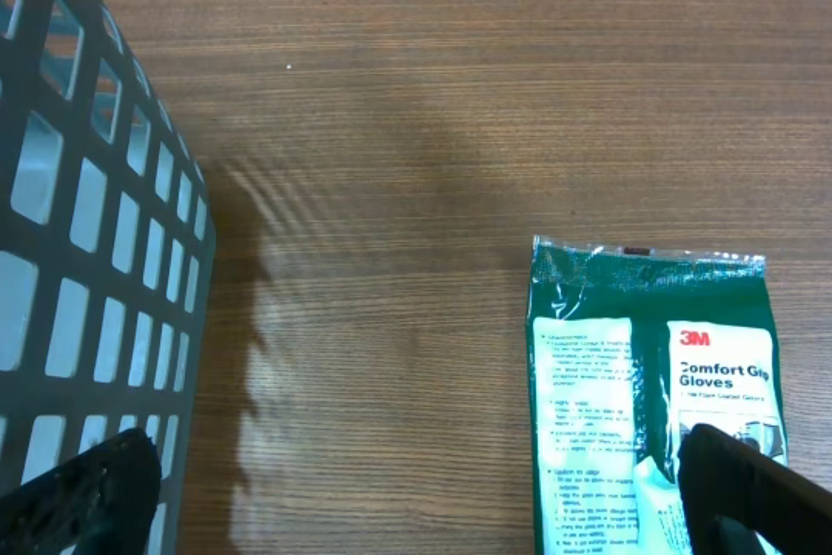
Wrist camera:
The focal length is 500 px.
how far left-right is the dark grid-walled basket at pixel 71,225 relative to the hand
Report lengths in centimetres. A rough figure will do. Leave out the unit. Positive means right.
-10
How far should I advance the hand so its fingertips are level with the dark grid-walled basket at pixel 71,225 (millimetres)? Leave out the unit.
64
